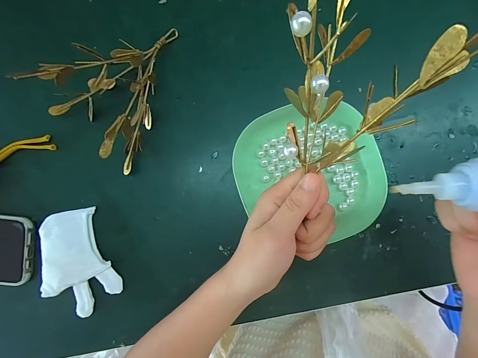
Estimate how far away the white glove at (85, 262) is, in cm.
29.3
